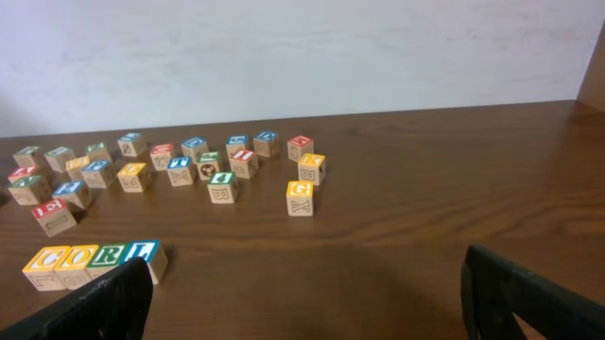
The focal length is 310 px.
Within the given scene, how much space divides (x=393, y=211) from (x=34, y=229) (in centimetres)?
44.3

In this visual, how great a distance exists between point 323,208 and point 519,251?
0.205m

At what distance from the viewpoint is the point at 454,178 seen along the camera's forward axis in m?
0.410

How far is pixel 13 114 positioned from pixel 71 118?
0.111 meters

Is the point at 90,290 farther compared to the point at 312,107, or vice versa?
the point at 312,107

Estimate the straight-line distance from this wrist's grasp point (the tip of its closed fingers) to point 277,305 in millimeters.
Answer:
194

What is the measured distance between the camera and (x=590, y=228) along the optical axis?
0.321m

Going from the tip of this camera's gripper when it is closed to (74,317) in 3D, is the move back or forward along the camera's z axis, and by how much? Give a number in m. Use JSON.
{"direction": "back", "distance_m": 0.030}

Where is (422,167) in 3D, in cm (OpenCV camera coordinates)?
(17.5, -0.1, 43.7)

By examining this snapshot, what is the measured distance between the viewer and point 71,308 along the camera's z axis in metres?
0.065

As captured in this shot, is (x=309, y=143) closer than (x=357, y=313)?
No

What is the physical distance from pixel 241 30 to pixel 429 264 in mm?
469

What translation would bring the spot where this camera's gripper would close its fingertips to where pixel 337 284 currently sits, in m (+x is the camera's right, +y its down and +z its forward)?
(0.035, 0.072, 0.187)

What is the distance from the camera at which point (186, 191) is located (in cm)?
42.6

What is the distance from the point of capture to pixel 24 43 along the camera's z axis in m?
0.538

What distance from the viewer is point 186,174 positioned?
1.412ft

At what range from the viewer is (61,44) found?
1.768 feet

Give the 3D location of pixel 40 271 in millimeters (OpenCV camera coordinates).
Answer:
(-240, 95, 281)

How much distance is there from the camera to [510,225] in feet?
1.085

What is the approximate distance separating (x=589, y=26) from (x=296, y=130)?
1.815ft

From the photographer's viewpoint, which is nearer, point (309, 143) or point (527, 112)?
point (309, 143)

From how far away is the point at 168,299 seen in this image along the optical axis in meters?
0.280

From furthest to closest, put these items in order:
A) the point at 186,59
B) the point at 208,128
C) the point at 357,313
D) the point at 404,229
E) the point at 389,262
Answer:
the point at 208,128
the point at 186,59
the point at 404,229
the point at 389,262
the point at 357,313

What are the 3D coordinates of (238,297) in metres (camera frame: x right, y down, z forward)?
(-0.055, 0.117, 0.278)

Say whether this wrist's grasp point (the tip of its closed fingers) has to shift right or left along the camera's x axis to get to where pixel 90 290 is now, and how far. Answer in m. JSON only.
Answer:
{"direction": "left", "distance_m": 0.050}

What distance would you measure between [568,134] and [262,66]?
0.528 metres

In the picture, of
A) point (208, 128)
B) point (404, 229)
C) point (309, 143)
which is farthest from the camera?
point (208, 128)
